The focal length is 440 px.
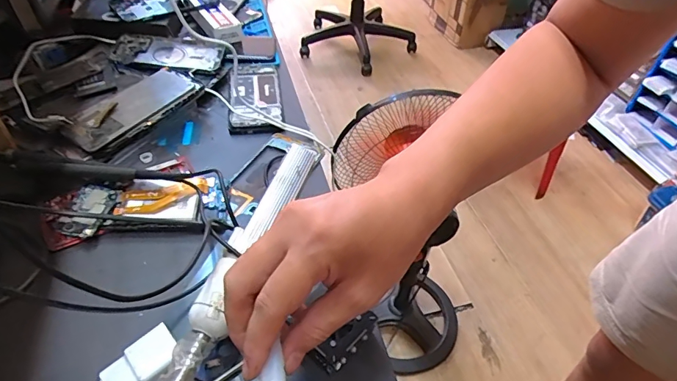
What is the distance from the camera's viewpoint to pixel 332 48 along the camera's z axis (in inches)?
89.69

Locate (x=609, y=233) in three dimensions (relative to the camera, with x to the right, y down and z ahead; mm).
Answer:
(925, 149, 1536)

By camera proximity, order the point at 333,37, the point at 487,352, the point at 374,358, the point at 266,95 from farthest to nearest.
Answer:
the point at 333,37
the point at 487,352
the point at 266,95
the point at 374,358

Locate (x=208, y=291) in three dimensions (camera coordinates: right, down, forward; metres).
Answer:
(-0.098, 0.076, 0.327)

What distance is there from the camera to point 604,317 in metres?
0.632

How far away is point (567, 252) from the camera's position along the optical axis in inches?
56.20

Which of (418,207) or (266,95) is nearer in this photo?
(418,207)

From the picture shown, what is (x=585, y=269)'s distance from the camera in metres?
1.392

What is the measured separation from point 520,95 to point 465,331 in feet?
3.288

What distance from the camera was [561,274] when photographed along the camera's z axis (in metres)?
1.370

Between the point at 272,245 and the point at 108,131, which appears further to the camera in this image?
the point at 108,131

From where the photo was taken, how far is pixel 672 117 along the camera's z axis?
5.185 feet

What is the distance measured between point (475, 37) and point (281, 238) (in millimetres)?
2321

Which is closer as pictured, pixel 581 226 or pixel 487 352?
pixel 487 352

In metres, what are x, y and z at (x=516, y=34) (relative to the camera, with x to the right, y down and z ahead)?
(0.879, -0.774, 2.215)

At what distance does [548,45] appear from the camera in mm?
365

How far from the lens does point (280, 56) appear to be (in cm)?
69.8

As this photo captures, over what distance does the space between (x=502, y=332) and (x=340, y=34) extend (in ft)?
5.485

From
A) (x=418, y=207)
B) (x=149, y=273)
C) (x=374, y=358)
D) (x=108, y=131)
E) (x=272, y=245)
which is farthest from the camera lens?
(x=108, y=131)

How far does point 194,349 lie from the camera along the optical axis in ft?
1.026

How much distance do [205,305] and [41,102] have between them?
1.331ft

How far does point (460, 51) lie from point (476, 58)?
0.094 metres

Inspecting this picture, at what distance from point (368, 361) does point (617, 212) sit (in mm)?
1555
